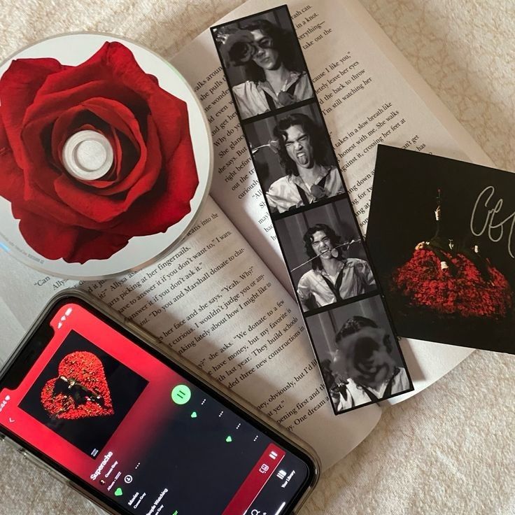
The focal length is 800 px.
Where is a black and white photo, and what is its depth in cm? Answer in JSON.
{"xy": [304, 182], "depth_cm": 38.0}
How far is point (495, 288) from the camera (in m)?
0.388
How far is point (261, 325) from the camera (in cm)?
38.0
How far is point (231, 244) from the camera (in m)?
0.381
